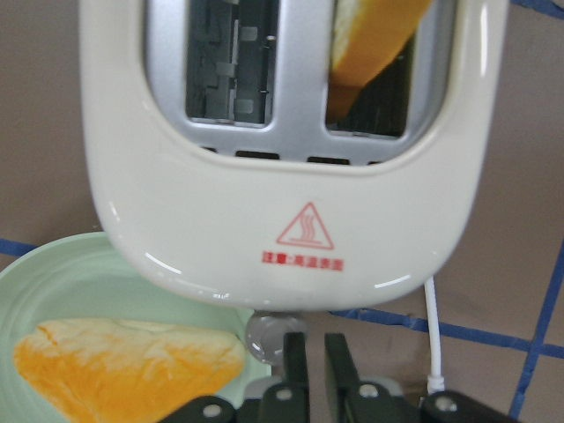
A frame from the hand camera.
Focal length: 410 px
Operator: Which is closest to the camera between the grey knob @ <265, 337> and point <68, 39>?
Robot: the grey knob @ <265, 337>
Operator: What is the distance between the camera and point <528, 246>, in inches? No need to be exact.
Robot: 12in
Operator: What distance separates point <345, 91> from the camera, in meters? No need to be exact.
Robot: 0.13m
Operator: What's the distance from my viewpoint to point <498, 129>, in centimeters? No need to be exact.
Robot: 29cm
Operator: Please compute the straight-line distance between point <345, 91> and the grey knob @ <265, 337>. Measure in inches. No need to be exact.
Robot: 4in
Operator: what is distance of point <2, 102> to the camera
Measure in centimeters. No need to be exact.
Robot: 25cm
